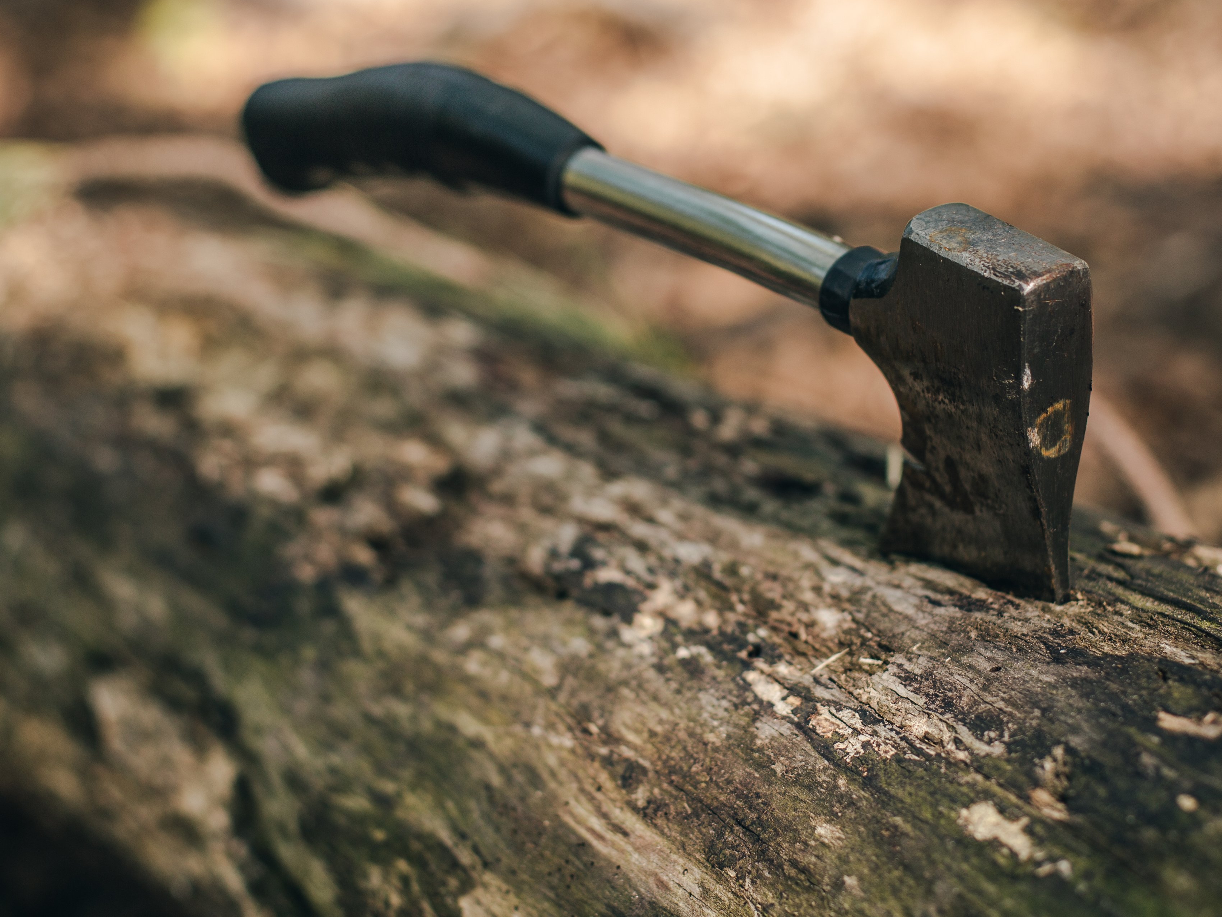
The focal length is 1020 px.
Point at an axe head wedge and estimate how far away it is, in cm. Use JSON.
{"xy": [984, 396], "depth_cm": 26.5}
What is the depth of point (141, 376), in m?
0.421
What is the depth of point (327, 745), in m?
0.318
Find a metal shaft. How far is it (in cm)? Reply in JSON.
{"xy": [701, 223], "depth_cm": 30.9}
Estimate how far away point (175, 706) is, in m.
0.359
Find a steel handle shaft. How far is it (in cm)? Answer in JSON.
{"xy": [535, 172], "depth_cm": 34.8}
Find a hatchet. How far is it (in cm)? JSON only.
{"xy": [901, 306], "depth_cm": 27.2}
